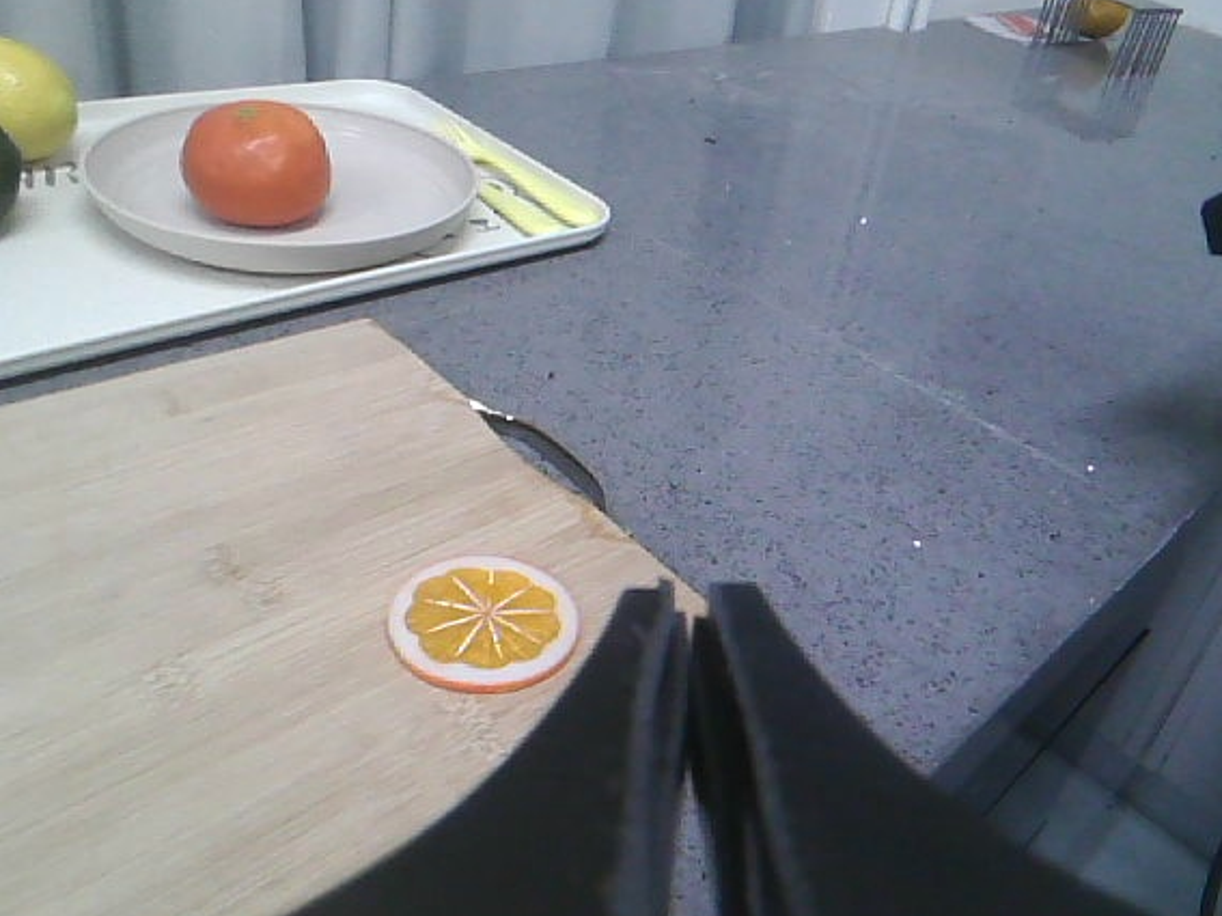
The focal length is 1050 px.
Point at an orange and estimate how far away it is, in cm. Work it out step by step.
Position in the image: (253, 156)
Edge pixels: (256, 100), (256, 225)
Size in pixels = 225 - 100 = 125 px
Real size ≈ 6.3 cm
Depth = focal length * real size / size in pixels = 1050 * 6.3 / 125 = 52.9 cm
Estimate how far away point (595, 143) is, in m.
0.776
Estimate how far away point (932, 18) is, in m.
1.332
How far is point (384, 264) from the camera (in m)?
0.547
